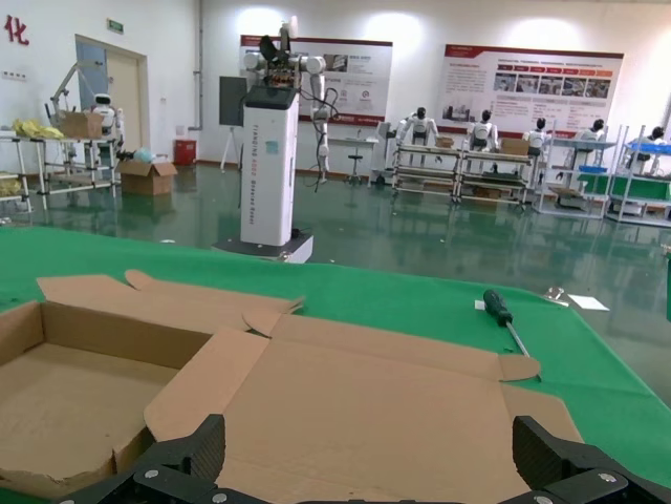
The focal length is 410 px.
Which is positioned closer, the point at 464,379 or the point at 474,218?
the point at 464,379

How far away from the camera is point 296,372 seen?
0.43 metres

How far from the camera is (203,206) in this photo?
4.69 metres

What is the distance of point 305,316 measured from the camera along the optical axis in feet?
2.06

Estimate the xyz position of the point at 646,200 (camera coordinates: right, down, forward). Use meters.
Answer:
(3.989, -0.703, 5.251)

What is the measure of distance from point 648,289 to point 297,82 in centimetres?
315.4

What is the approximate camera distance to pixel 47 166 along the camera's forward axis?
4.68m

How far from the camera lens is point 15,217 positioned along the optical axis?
3.70 meters

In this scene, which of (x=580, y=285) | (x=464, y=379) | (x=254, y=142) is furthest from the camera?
(x=580, y=285)

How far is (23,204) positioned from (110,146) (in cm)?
125.5

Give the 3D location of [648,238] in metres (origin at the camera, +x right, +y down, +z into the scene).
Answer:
(3.658, -0.183, 4.782)

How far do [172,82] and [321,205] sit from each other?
338.6cm

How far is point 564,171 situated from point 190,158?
576.4 centimetres

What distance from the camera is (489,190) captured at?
602.0 centimetres

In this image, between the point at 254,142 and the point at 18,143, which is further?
the point at 18,143

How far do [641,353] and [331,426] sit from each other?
260.1cm

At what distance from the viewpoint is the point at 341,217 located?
4633 millimetres

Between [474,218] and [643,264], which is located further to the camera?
[474,218]

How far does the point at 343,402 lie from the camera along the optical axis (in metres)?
0.39

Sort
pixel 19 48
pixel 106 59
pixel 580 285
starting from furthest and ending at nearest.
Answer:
pixel 106 59
pixel 19 48
pixel 580 285

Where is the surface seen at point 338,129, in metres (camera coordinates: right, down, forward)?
(0.005, -1.987, 6.551)

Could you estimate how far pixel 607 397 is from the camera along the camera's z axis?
1.588 feet

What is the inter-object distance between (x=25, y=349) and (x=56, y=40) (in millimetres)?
5927
